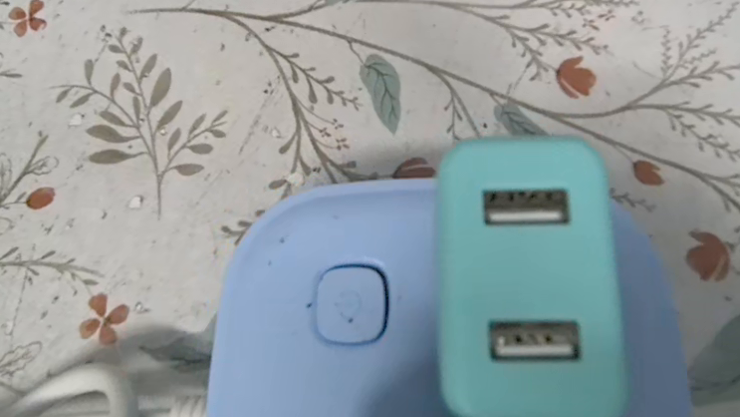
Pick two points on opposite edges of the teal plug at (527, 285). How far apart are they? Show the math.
Real size ≈ 2.5 cm
Edge pixels: (439, 286), (618, 284)
Size in pixels = √((618 − 439)² + (286 − 284)²) = 179 px
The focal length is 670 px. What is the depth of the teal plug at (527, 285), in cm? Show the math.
Distance = focal length × real size / size in pixels = 670 × 2.5 / 179 = 9.4 cm
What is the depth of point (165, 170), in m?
0.188
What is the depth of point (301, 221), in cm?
14.3
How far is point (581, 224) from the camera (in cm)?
9.8
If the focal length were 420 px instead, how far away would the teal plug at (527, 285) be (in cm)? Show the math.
Distance = focal length × real size / size in pixels = 420 × 2.5 / 179 = 5.9 cm
